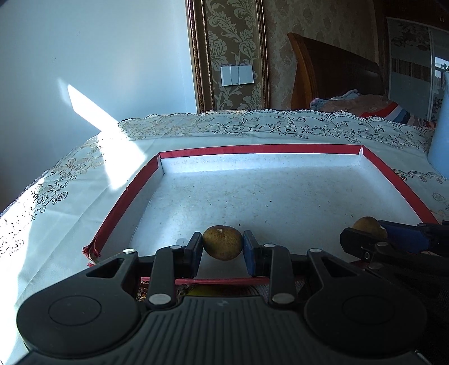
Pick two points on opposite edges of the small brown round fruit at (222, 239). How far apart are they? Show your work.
Actual size ≈ 2.5 cm
Edge pixels: (222, 225), (222, 260)
Size in pixels = 260 - 225 = 35 px
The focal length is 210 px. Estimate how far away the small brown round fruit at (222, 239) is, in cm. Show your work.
Distance from the camera = focal length · actual size / size in pixels = 210 · 2.5 / 35 = 15.0 cm
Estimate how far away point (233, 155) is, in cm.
28.0
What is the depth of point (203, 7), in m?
0.61
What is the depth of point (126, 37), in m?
0.59
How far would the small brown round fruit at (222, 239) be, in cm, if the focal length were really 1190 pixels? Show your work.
Distance from the camera = focal length · actual size / size in pixels = 1190 · 2.5 / 35 = 85.0 cm
